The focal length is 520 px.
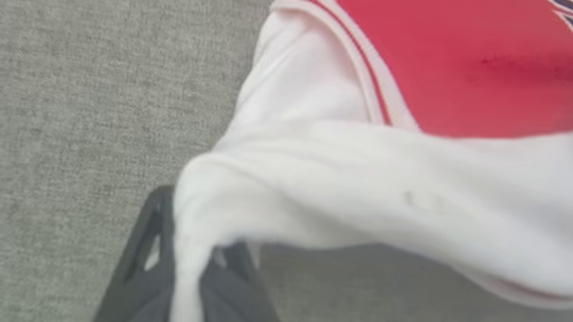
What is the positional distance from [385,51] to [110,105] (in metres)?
0.09

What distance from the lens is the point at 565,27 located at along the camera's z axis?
21.0 cm

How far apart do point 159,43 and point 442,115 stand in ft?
0.30

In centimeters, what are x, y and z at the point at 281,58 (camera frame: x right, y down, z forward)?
(-0.2, -3.1, 15.8)

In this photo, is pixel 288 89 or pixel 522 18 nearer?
pixel 288 89

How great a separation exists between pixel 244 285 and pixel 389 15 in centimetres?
13.7

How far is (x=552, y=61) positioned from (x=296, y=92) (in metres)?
0.10

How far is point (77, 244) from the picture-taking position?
0.405 ft

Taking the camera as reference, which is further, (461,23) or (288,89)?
(461,23)

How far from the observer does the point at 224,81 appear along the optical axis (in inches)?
6.24

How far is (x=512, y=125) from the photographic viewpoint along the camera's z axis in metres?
0.17

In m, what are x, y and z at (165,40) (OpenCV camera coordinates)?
(-0.038, -0.038, 0.160)

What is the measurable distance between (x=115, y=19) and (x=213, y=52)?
0.03 metres

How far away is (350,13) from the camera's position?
0.585 ft

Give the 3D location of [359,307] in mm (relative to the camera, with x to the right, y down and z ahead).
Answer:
(18, 38, 139)

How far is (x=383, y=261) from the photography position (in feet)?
0.48

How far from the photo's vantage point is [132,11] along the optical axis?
0.16 metres

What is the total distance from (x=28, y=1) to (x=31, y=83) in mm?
33

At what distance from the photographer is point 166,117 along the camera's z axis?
0.15 metres

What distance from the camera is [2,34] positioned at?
0.476 feet
